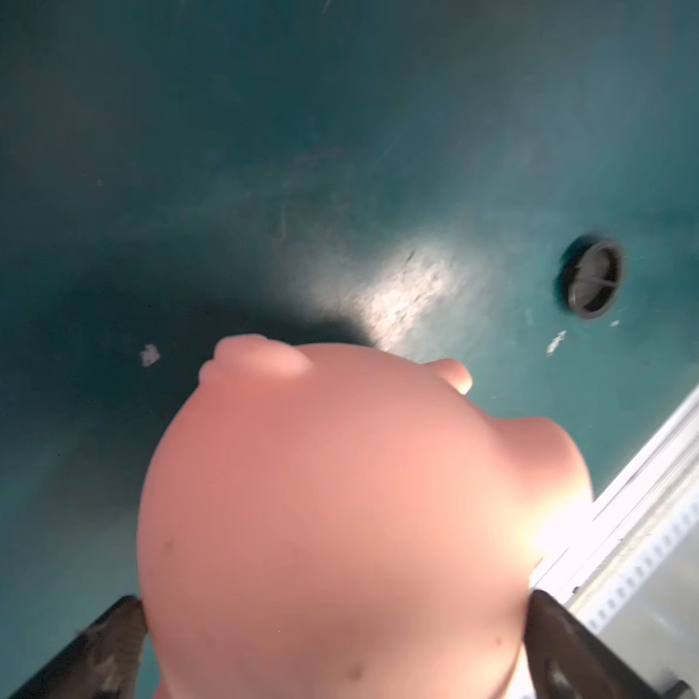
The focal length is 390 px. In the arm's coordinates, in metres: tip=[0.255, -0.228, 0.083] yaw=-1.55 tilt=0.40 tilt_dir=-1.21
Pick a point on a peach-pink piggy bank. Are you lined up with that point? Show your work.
Peach-pink piggy bank: at (350, 513)
Where the gripper would land: (332, 582)
Gap right in the image ≈ 0.001 m
Gap up in the image ≈ 0.027 m
Image right, in the arm's axes = (cos(yaw), sin(yaw)) = (cos(-1.55), sin(-1.55)) = (0.021, -1.000)
Image up, in the arm's axes = (-sin(yaw), cos(yaw)) = (1.000, 0.021)
Move = gap right × image right + gap up × image up = 0.001 × (0.021, -1.000) + 0.027 × (1.000, 0.021) = (0.027, 0.000) m
Goal = tip + move = (0.255, -0.228) + (0.027, 0.000) = (0.282, -0.228) m
Length of the move = √(0.027² + 0.000²) = 0.027 m
Lined up (within 0.02 m)? 0.027 ≥ 0.02, so no
